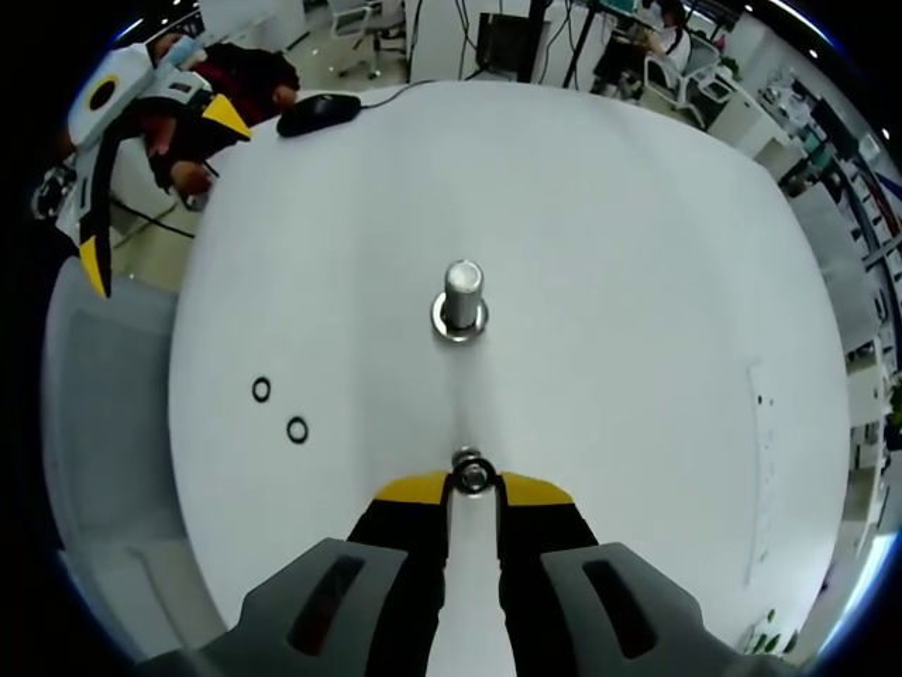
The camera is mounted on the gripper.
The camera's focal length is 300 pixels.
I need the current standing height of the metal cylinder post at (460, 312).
2.6 in.
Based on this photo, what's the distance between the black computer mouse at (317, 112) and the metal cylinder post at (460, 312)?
12.0 in.
